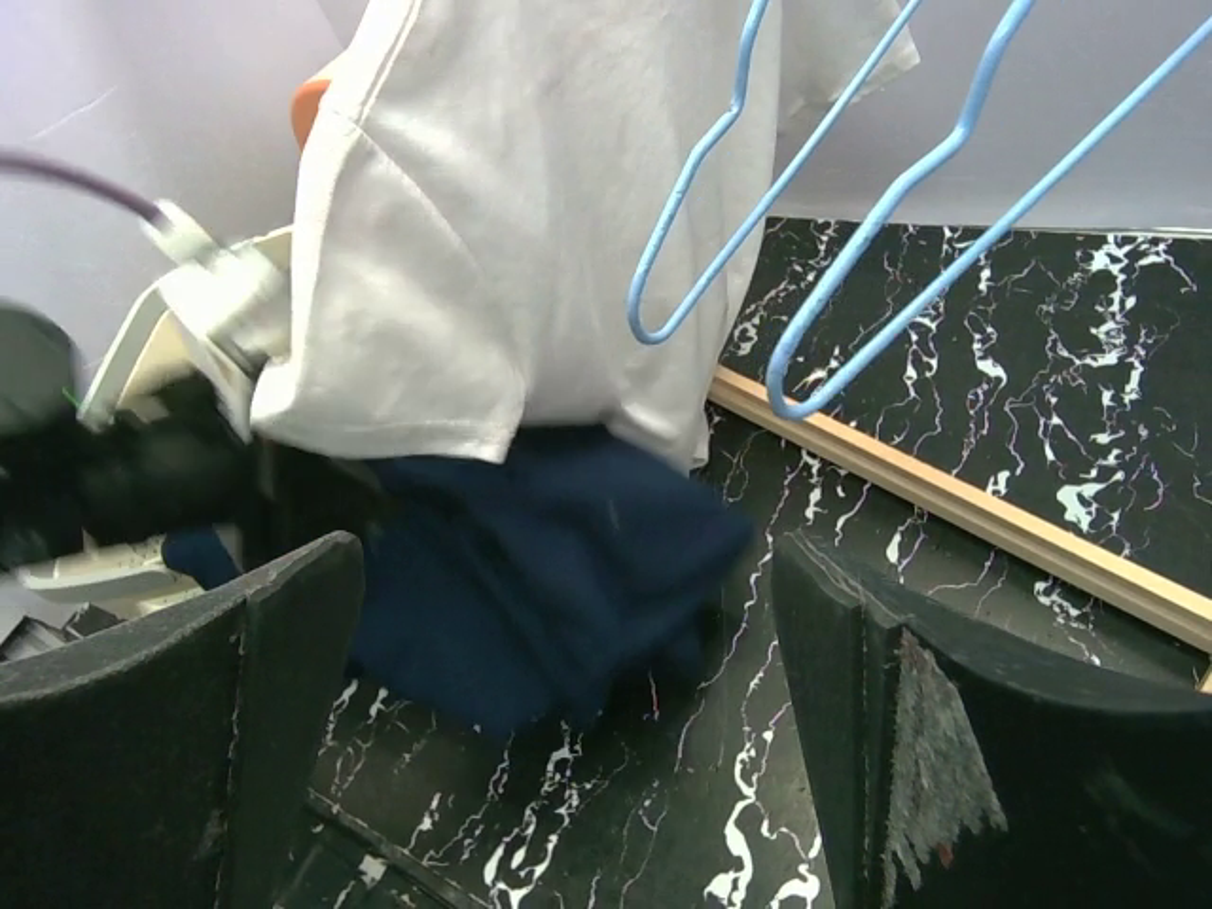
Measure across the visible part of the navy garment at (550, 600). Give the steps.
Actual span ≈ 17.8 cm
Endpoints: (538, 719), (568, 429)
Span in the image = sqrt((568 - 538)^2 + (719 - 429)^2) = 292 px
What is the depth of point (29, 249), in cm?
71.7
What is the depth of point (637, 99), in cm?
39.3
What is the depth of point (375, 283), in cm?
30.0
